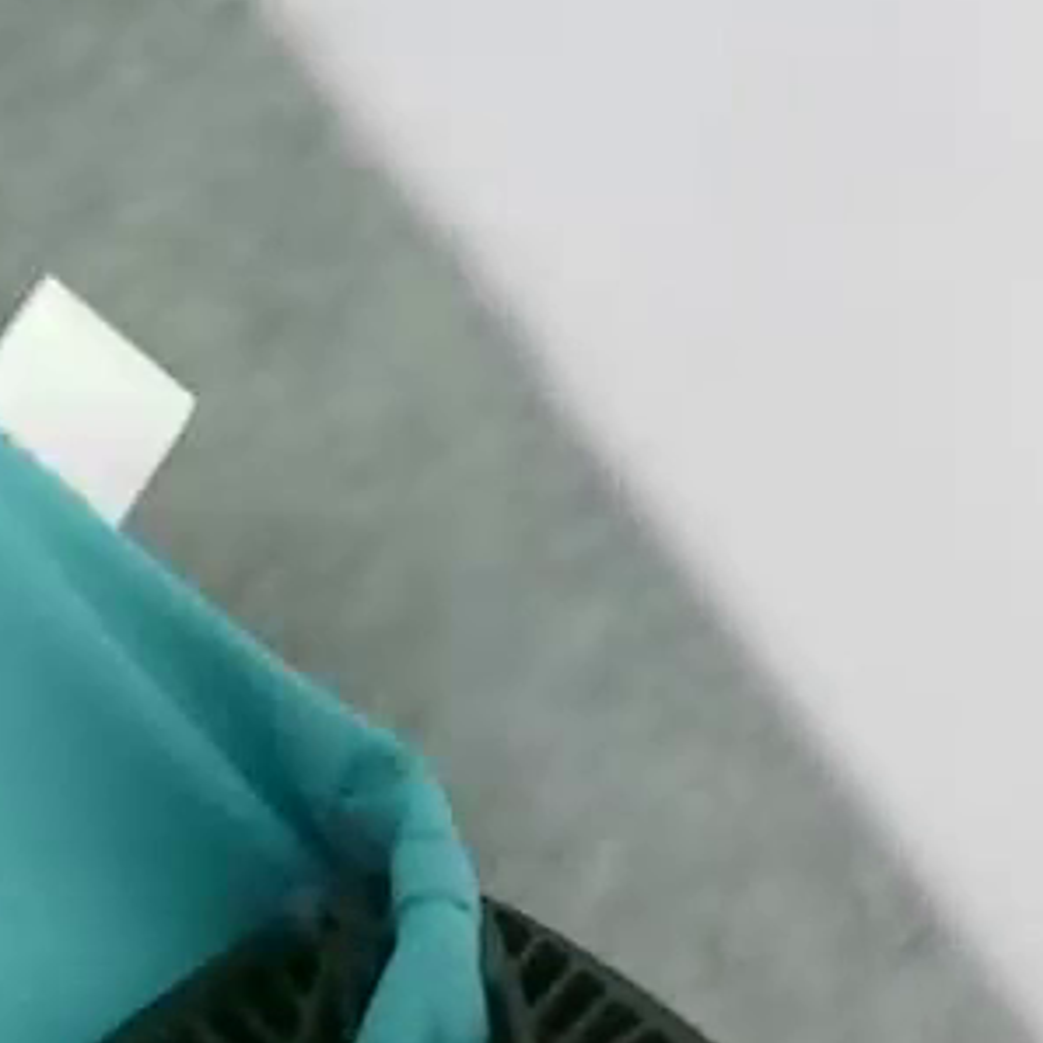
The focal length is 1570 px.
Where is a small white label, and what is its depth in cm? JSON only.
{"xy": [75, 393], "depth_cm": 27.5}
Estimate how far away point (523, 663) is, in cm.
34.4
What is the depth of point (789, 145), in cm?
28.5
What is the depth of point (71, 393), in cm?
27.5
